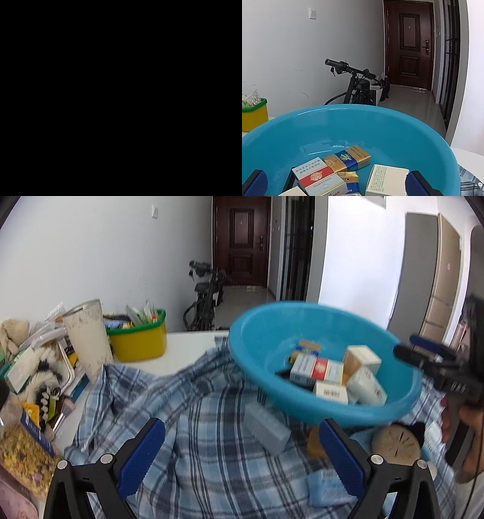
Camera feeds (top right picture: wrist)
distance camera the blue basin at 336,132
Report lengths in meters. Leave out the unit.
0.364
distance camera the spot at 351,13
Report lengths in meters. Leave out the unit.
1.963
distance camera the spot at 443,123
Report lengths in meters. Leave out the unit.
2.304
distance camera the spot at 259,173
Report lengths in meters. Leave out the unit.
0.080
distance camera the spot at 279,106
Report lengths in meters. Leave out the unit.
1.004
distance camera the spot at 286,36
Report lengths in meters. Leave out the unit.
0.996
